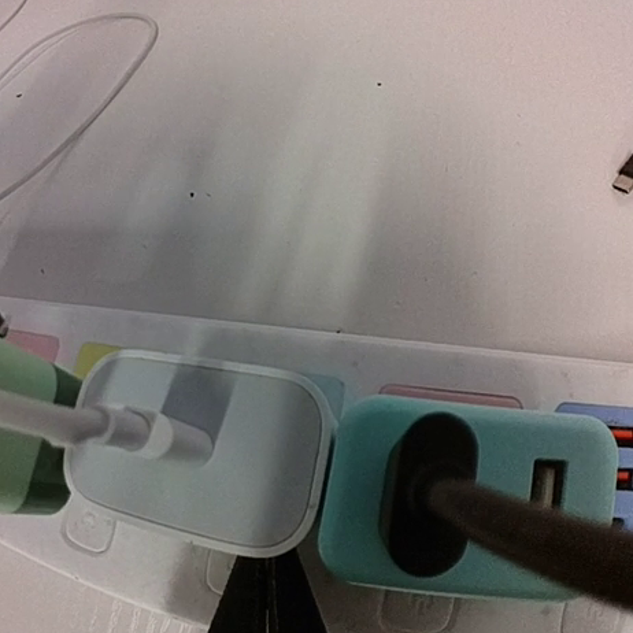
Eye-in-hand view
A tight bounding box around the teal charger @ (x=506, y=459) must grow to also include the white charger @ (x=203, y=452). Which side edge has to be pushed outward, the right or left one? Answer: left
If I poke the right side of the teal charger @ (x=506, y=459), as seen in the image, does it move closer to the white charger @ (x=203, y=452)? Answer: yes
